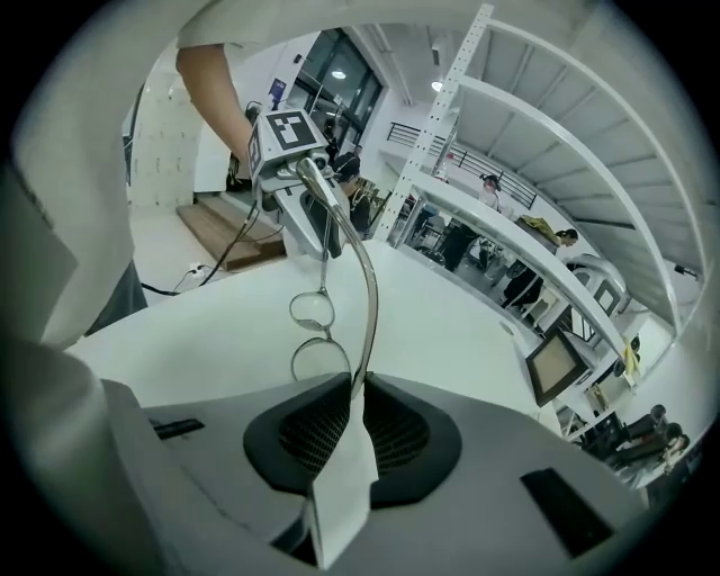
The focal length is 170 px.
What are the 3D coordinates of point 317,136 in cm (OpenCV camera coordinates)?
(-5.3, -18.9, 17.0)

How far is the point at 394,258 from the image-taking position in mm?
497

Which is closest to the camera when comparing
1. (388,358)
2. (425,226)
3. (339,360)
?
(339,360)

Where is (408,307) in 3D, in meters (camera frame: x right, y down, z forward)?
(0.087, 0.037, 0.295)

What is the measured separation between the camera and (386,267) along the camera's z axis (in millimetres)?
411

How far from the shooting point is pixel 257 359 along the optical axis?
126 mm

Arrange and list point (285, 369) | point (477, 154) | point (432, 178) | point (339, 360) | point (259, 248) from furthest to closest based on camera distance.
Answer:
point (259, 248)
point (477, 154)
point (432, 178)
point (339, 360)
point (285, 369)

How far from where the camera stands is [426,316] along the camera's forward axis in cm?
29.5

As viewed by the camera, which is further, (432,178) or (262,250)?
(262,250)

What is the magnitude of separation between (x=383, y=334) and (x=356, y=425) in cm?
11.7

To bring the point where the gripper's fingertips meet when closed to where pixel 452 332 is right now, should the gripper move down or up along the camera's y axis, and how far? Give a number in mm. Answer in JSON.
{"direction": "down", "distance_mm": 30}

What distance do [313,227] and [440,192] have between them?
1.596 ft

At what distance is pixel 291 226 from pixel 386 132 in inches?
281.53

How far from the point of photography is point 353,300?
0.817 feet

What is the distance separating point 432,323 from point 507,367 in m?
0.187

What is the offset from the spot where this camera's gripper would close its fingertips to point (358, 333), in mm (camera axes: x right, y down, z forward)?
(5, 3, 93)

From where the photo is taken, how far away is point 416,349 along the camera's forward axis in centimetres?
21.4

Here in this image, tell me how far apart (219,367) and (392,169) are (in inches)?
271.50

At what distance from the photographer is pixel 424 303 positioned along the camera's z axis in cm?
33.3

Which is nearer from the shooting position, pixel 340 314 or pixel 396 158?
pixel 340 314

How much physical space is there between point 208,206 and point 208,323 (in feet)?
8.940

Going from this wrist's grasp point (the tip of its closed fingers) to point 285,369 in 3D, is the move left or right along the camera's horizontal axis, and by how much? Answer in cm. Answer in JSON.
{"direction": "left", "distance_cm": 5.7}

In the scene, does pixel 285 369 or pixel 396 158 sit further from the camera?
pixel 396 158

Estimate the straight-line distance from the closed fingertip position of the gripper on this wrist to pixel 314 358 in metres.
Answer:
0.058

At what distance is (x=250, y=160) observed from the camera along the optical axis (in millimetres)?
167

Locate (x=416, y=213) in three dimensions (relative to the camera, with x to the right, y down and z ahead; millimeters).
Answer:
(371, -486, 1035)

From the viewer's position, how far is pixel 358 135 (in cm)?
448.5
